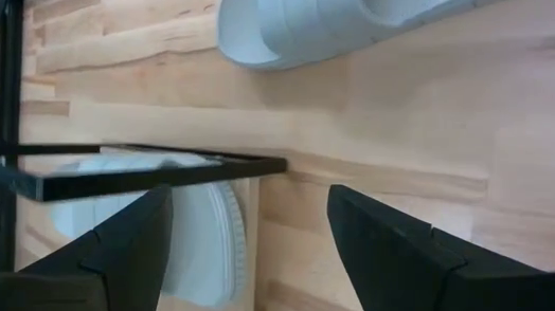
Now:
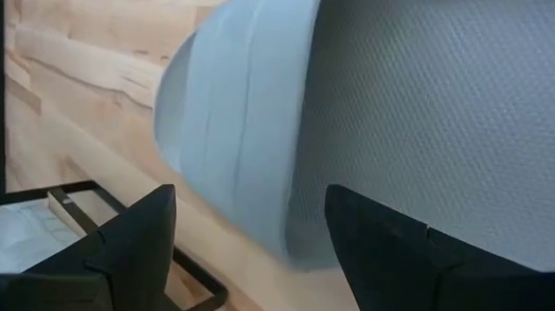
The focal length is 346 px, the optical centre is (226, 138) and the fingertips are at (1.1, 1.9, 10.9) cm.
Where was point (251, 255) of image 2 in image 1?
[306, 116]
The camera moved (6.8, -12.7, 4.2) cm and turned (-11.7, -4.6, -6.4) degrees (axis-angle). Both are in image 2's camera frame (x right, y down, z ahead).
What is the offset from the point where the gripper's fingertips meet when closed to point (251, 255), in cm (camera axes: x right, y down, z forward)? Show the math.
Same point in image 1: (306, 116)
Lens distortion: small
Without the rotation = (306, 116) rotated by (11.7, 4.6, 6.4) degrees = (345, 53)
Shift in y = 53 − 255 = -202 px
Pixels from centre = 53 − 138 = -85 px
Depth = (focal length × move down − pixels from centre × move ahead) / shift = (346 × (-12.7) − (-85) × 4.2) / (-202) = (-4394.2 − (-357)) / (-202) = -4037.2 / (-202) = 20.0 cm
Right of the camera = (x − centre x) × depth / focal length = (251 − 226) × 20.0 / 346 = 1.4 cm
Down from the camera = (y − centre y) × depth / focal length = (255 − 138) × 20.0 / 346 = 6.8 cm
Offset = (right, down, depth) − fingertips = (1.4, 6.8, 20.0) − (1.1, 1.9, 10.9) = (0.3, 4.9, 9.1) cm
Between the fingers? no
